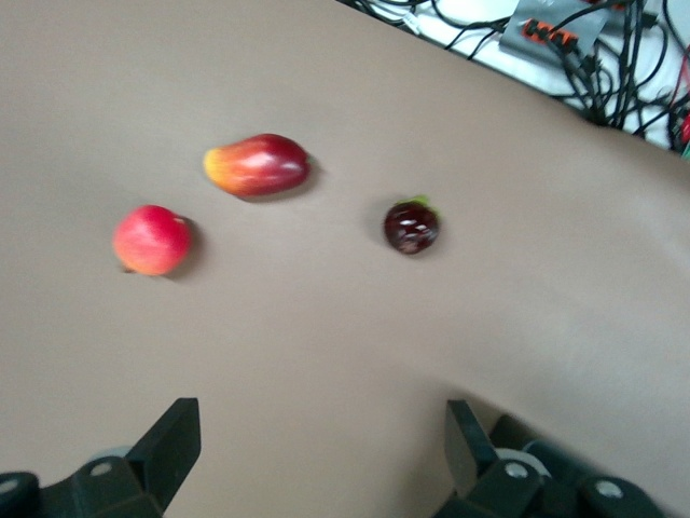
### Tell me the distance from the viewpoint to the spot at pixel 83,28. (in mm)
~531 mm.

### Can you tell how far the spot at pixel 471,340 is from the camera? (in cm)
~48 cm.

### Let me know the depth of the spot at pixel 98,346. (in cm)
~53 cm.

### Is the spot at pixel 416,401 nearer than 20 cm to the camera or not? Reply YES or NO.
NO.

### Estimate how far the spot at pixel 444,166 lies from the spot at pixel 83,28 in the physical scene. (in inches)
~19 in.

